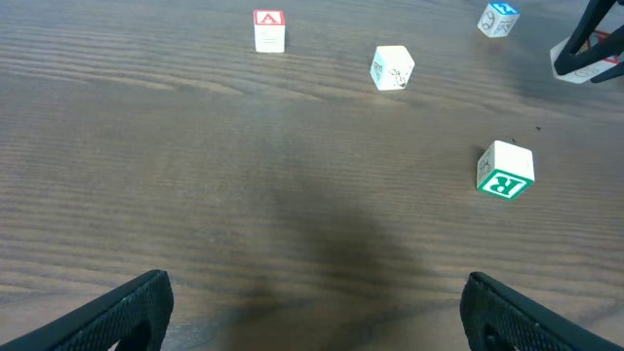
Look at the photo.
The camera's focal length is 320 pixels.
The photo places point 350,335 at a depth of 184 millimeters.
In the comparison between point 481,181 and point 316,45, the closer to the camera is point 481,181.
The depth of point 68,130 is 248 millimeters.
